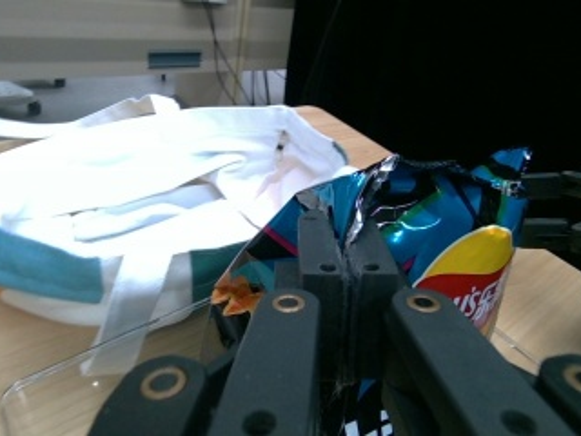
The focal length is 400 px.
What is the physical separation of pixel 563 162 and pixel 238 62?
4.006 ft

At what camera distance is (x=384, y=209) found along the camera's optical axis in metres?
0.122

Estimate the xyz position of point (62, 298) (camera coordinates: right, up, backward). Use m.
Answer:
(-0.125, -0.044, -0.215)

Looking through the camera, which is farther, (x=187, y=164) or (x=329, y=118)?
(x=329, y=118)

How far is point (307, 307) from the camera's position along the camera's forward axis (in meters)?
0.071

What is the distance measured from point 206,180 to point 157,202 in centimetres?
5.7

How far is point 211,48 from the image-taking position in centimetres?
153.6

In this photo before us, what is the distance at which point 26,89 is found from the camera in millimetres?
1656

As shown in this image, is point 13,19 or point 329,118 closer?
point 329,118

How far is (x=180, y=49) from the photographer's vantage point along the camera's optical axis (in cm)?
147.5

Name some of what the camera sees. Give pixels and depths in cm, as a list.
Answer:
- chip bag (442, 237): 12.4 cm

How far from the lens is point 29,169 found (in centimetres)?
33.9

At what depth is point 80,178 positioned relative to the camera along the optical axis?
0.369m

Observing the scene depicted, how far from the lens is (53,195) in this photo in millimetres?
350

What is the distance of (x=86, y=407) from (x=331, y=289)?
0.242m

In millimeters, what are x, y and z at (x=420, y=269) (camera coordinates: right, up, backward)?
(41, -16, -125)

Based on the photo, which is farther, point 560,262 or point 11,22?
point 11,22

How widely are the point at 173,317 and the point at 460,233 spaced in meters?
0.169
